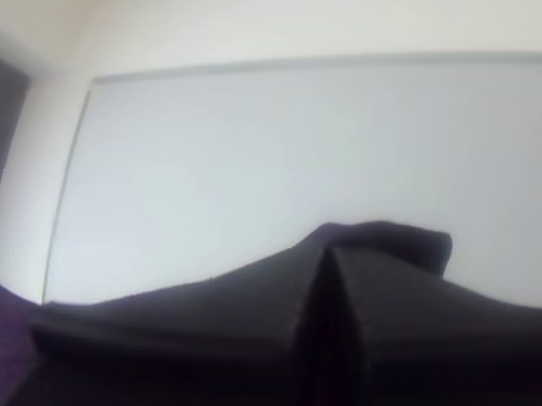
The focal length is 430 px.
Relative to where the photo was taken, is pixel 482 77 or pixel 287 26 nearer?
pixel 482 77

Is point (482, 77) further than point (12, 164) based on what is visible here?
No

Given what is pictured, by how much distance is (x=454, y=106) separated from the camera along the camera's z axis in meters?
0.90

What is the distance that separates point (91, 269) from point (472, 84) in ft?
4.08

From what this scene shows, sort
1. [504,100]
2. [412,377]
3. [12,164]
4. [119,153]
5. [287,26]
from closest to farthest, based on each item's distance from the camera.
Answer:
1. [412,377]
2. [504,100]
3. [287,26]
4. [119,153]
5. [12,164]

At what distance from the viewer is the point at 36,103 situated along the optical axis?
1678 millimetres

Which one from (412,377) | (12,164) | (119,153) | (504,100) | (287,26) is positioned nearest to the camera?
(412,377)

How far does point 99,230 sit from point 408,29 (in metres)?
1.11

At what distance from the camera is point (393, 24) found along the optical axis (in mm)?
1011

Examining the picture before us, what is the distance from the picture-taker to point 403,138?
0.95 metres

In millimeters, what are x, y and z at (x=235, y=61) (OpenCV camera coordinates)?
(-113, -415, 1206)

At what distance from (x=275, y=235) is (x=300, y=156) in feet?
0.67

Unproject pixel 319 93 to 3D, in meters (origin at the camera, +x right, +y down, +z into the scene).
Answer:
(0.122, -0.283, 1.065)

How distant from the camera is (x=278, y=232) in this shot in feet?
3.41

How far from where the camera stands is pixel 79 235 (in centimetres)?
135.5

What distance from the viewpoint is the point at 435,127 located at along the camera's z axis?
91.5cm

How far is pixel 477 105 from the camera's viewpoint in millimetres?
879

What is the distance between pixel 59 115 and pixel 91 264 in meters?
0.66

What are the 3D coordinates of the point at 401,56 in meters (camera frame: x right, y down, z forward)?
(0.326, -0.366, 0.983)

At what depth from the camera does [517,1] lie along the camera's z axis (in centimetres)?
86.7

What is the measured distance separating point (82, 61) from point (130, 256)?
0.89 metres

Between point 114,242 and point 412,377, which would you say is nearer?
point 412,377

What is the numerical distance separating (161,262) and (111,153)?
43.5 cm
